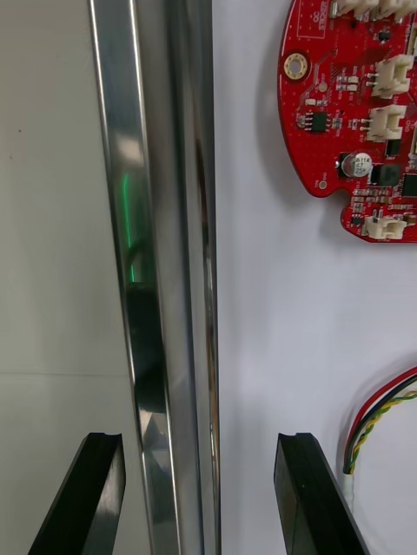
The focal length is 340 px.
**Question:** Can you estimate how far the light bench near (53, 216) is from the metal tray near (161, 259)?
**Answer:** ~5.3 cm

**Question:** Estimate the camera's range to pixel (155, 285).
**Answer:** ~8.9 cm

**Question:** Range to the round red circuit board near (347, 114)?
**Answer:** ~8.9 cm

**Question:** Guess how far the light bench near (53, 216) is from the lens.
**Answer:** ~11.7 cm

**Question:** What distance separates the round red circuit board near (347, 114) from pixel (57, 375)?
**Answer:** ~13.5 cm

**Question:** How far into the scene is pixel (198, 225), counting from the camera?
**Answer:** ~9.9 cm

